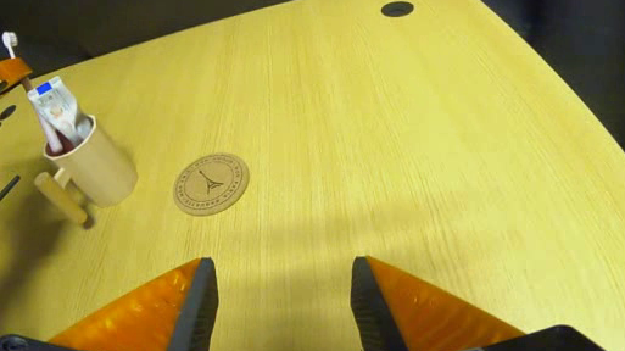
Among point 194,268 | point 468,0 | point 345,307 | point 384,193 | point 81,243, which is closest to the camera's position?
point 194,268

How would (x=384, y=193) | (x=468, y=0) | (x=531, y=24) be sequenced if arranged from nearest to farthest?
(x=384, y=193) → (x=468, y=0) → (x=531, y=24)

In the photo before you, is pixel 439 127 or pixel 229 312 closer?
pixel 229 312

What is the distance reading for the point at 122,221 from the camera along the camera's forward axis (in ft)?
1.32

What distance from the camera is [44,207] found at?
0.45 metres

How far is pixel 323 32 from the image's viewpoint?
0.56m

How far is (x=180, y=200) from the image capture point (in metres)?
0.40

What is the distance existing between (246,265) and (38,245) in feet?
0.98

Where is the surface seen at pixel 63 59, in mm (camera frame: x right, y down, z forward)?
(-544, -265, 693)

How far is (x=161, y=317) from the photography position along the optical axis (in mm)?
112

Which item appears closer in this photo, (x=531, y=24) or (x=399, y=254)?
(x=399, y=254)

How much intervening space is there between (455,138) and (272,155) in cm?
19.1

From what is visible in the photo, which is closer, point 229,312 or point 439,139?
point 229,312

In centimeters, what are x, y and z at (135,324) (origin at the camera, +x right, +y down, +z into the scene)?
(-5.2, 5.6, 10.5)

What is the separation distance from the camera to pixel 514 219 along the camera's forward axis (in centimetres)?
29.1

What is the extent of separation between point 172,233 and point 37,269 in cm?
20.5

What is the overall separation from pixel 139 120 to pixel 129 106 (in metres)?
0.06

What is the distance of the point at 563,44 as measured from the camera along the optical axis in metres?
0.57

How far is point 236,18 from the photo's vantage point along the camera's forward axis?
67.6 centimetres

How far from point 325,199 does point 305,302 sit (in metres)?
0.11

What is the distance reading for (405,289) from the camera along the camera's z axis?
0.430 feet

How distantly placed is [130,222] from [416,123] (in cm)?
32.9

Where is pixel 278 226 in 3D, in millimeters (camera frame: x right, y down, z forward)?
(-30, 53, 357)
